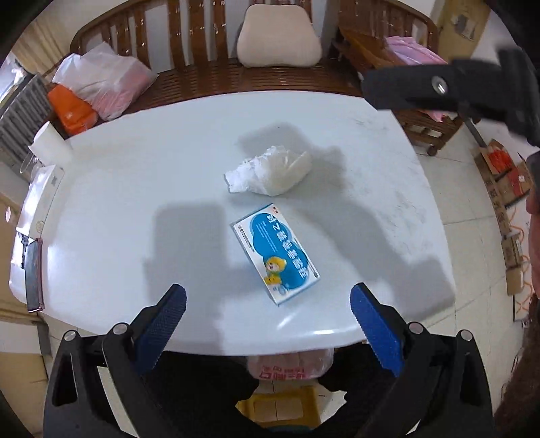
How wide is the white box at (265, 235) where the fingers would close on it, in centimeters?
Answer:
5.9
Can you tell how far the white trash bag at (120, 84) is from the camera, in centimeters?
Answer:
56.2
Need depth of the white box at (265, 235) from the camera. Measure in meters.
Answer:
0.248
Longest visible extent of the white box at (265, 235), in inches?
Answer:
4.4
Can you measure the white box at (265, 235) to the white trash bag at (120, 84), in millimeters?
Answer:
950
